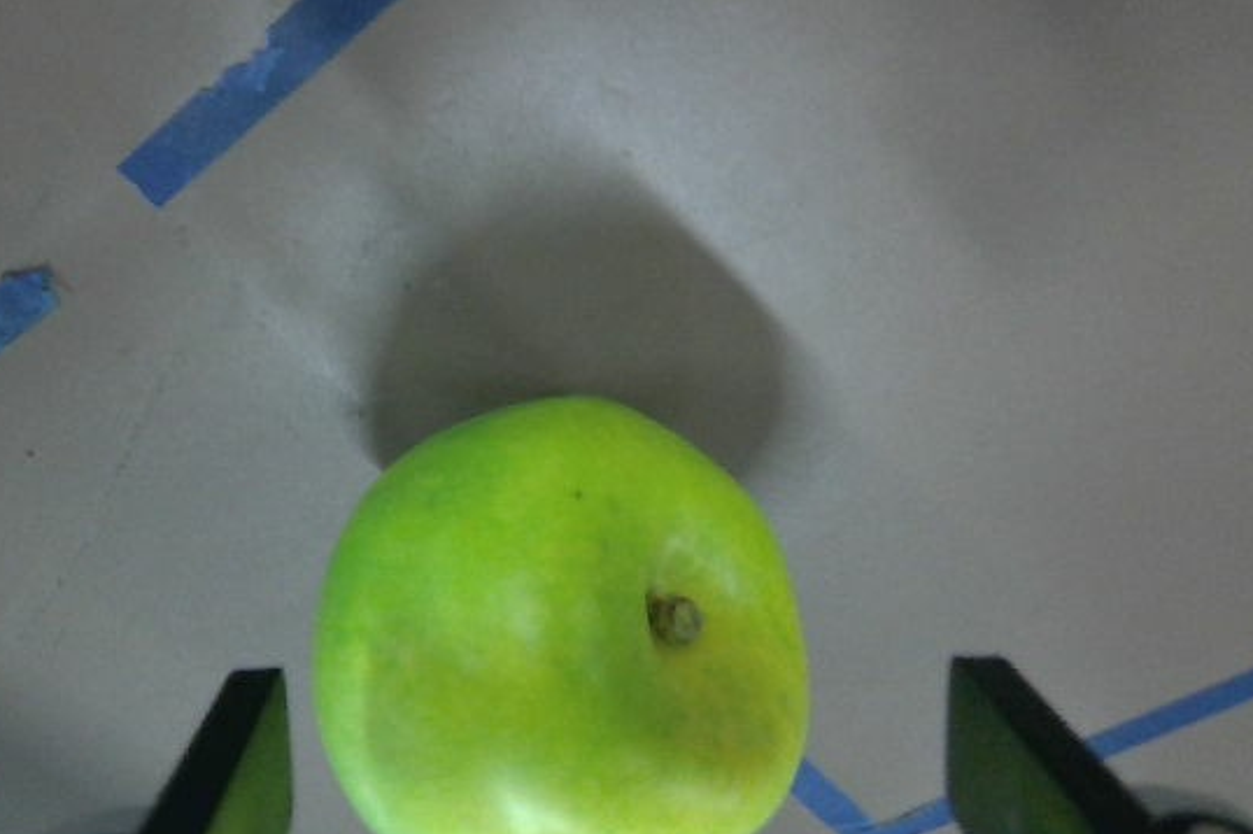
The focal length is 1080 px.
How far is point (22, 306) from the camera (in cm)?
20.2
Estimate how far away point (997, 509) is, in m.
0.217
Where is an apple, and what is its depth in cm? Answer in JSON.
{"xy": [560, 651], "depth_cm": 15.3}
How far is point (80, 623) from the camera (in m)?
0.246
